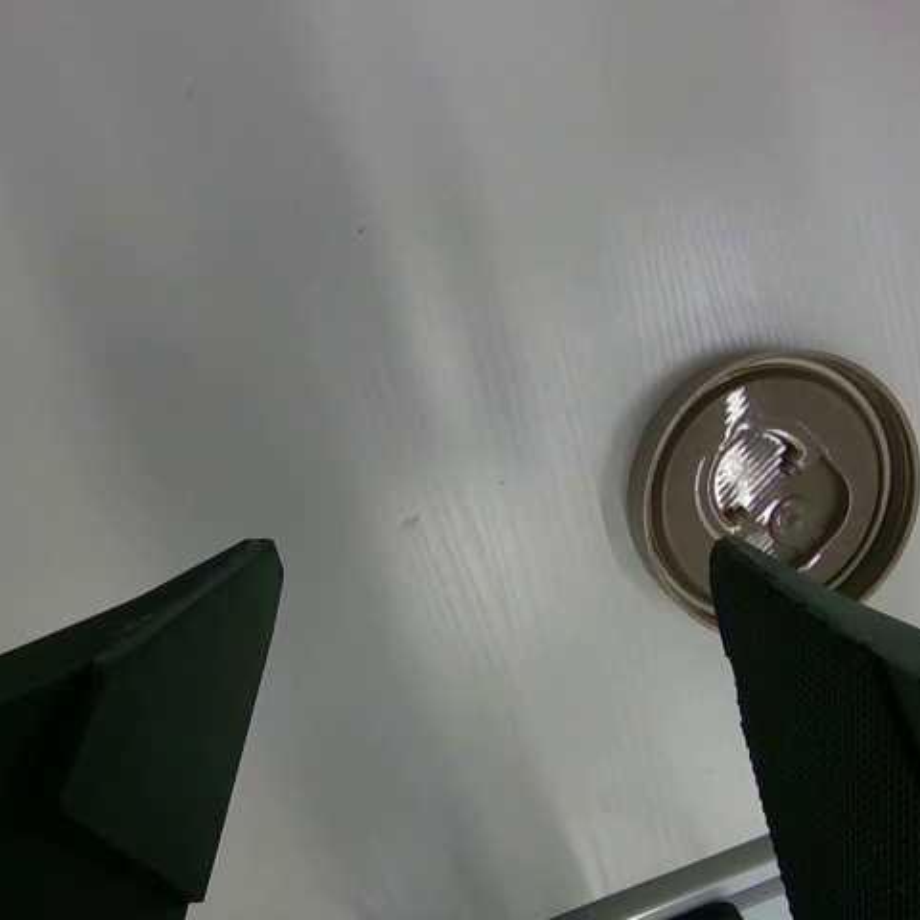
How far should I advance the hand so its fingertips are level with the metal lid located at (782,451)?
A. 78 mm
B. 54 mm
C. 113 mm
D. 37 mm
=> C. 113 mm
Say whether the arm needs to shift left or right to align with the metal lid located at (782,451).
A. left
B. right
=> B. right
